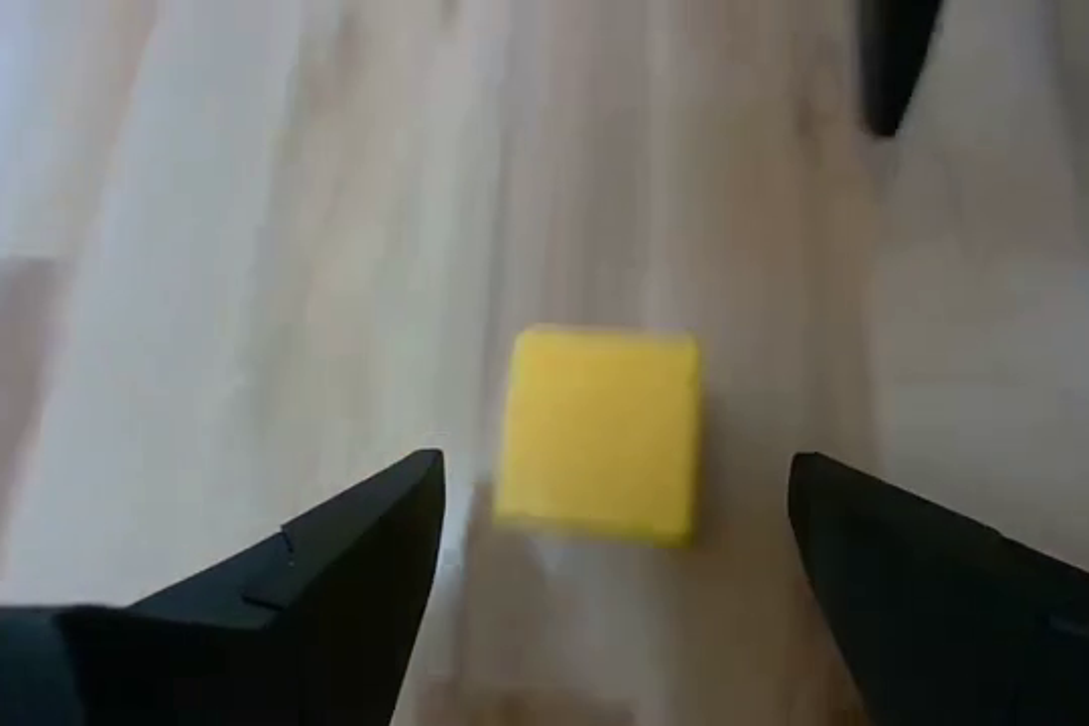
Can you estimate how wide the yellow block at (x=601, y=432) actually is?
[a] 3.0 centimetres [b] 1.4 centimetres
[a] 3.0 centimetres

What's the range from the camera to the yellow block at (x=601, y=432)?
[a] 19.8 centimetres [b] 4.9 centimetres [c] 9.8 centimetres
[c] 9.8 centimetres

